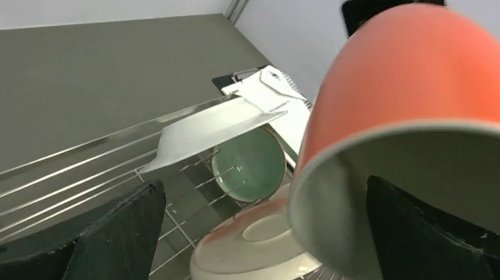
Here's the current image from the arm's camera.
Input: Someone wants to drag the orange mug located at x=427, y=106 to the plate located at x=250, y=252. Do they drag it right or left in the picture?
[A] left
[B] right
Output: [A] left
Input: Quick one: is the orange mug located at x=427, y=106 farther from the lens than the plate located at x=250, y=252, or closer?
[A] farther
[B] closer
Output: [B] closer
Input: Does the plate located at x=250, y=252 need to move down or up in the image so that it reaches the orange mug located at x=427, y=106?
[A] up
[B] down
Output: [A] up
